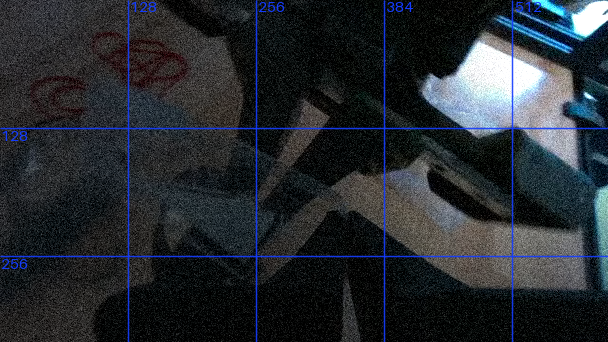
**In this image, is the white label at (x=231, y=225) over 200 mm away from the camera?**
no

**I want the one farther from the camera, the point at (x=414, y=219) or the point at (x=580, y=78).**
the point at (x=580, y=78)

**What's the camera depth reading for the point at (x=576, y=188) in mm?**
103 mm

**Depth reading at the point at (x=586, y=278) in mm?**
299 mm

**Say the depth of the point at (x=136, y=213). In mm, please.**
244 mm

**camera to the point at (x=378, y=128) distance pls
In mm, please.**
99 mm

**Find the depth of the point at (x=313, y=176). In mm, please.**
107 mm

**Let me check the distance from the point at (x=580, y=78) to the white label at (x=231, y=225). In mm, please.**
598 mm

